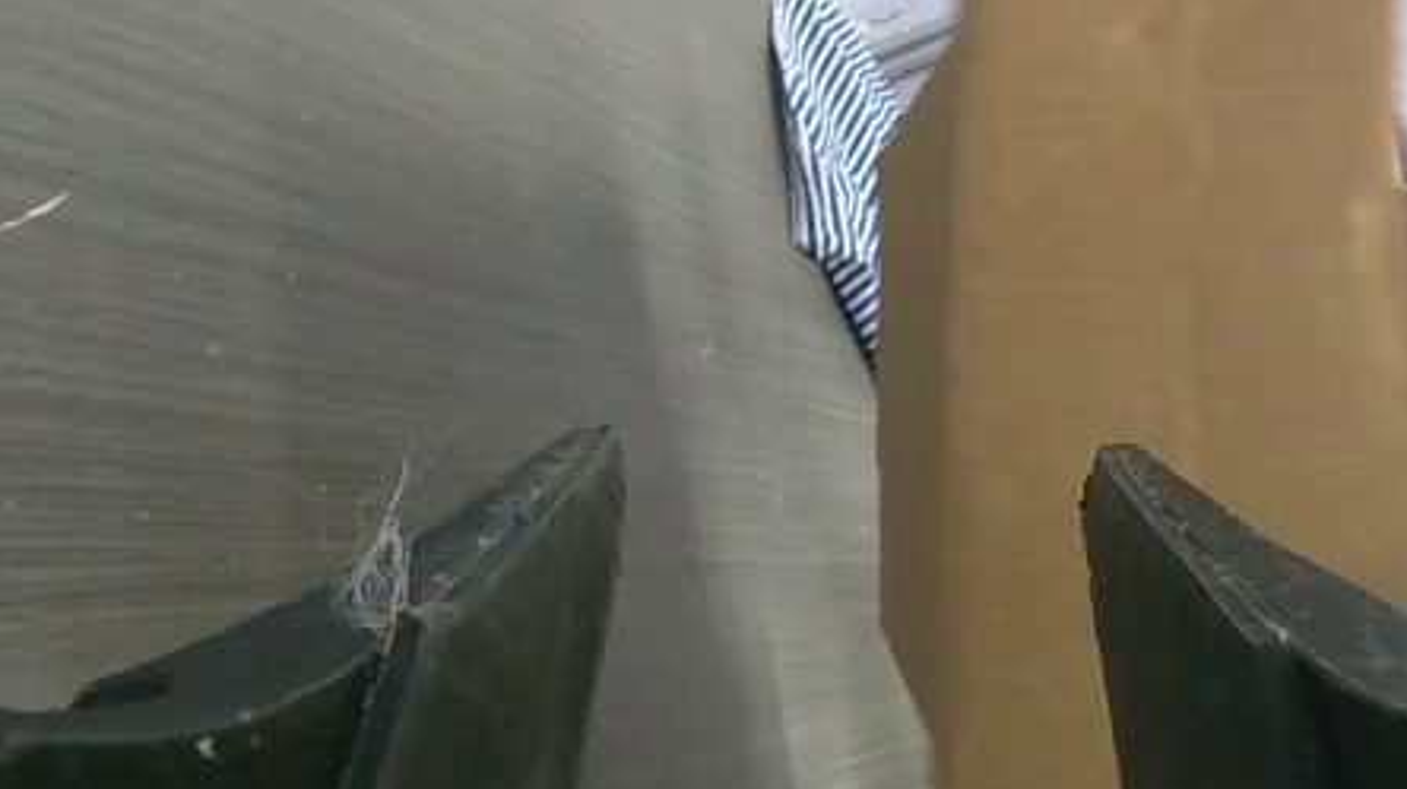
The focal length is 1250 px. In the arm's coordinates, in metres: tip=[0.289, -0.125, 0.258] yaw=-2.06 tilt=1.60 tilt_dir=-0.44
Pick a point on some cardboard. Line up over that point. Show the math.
Cardboard: pixel (1151, 232)
Where the gripper would land: left of the picture
Error right in the picture: about 0.010 m
Error up in the picture: about 0.027 m
Picture right, in the arm's axes = (cos(yaw), sin(yaw)) = (cos(-2.06), sin(-2.06)) = (-0.470, -0.883)
Picture up, in the arm's axes = (-sin(yaw), cos(yaw)) = (0.883, -0.470)
Move = error right * picture right + error up * picture up = 0.010 * (-0.470, -0.883) + 0.027 * (0.883, -0.470) = (0.019, -0.022) m
Target = tip + move = (0.289, -0.125) + (0.019, -0.022) = (0.308, -0.147) m
Distance to move = sqrt(0.019^2 + (-0.022)^2) = 0.029 m
Lined up already (within 0.02 m)? 0.029 >= 0.02, so no
